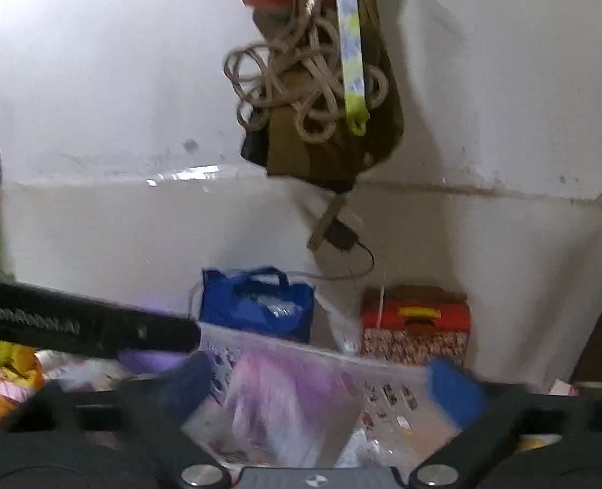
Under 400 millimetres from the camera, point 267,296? no
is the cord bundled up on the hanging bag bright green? No, the bundled cord is tan or light brown.
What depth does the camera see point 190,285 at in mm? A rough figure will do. 940 millimetres
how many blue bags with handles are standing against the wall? just one
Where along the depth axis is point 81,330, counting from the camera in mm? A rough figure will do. 128 millimetres
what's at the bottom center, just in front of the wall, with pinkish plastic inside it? a white plastic basket with holes
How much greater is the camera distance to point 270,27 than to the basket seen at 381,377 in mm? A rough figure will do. 521 millimetres
